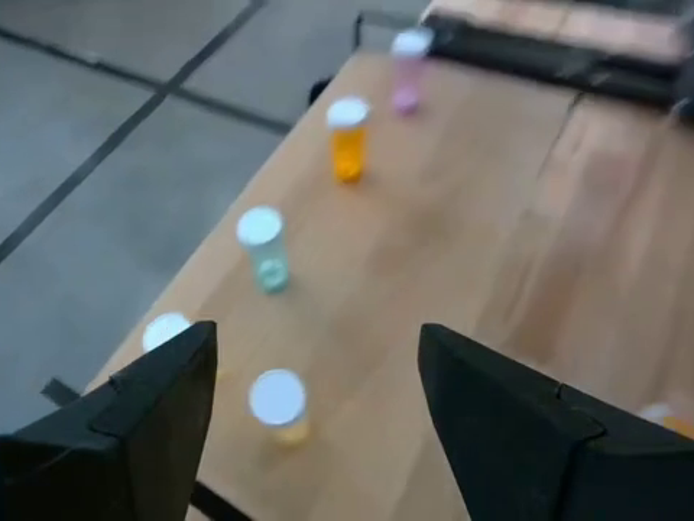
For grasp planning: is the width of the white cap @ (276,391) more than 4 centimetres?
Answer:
no
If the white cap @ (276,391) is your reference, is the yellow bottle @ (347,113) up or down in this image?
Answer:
up
